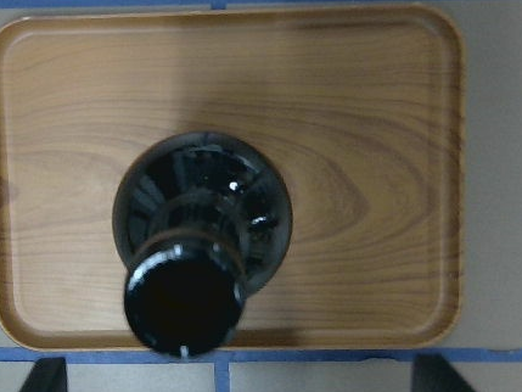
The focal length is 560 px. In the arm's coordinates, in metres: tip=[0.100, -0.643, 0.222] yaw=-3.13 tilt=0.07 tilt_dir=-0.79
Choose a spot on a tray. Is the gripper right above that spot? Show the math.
Tray: pixel (347, 94)
Where the gripper would land: (226, 232)
Offset right in the image ~ 0.080 m
Offset up in the image ~ 0.092 m
Image right, in the arm's axes = (cos(yaw), sin(yaw)) = (cos(-3.13), sin(-3.13)) = (-1.000, -0.012)
Image up, in the arm's axes = (-sin(yaw), cos(yaw)) = (0.012, -1.000)
Move = offset right * image right + offset up * image up = 0.080 * (-1.000, -0.012) + 0.092 * (0.012, -1.000) = (-0.079, -0.093) m
New position = tip + move = (0.100, -0.643) + (-0.079, -0.093) = (0.021, -0.736) m
Distance to move = sqrt((-0.079)**2 + (-0.093)**2) = 0.122 m
Lined up (within 0.02 m)? 0.122 >= 0.02, so no
